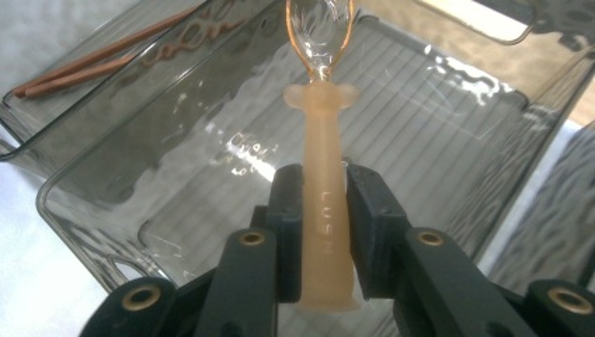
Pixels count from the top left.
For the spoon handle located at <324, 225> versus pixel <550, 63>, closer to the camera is the spoon handle located at <324, 225>.
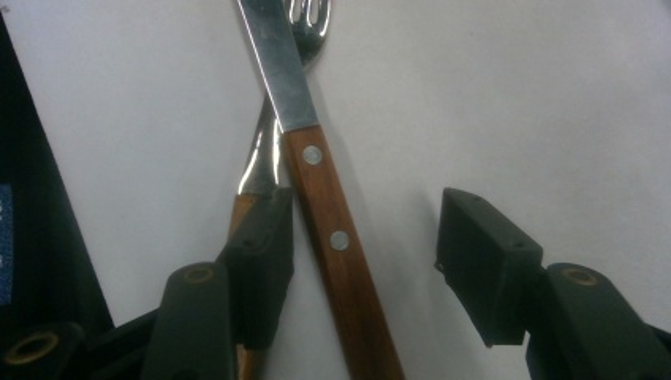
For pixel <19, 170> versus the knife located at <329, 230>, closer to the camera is the knife located at <329, 230>.
